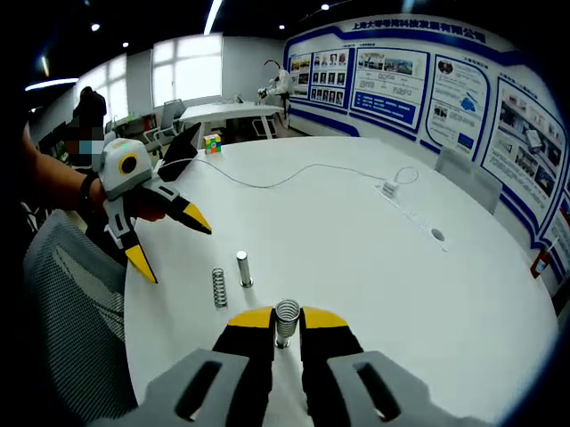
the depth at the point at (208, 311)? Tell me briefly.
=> Estimated at 19.4 centimeters.
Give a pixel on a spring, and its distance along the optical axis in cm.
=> (287, 311), 11.6 centimeters
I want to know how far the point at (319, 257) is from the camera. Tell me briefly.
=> 27.5 centimeters.
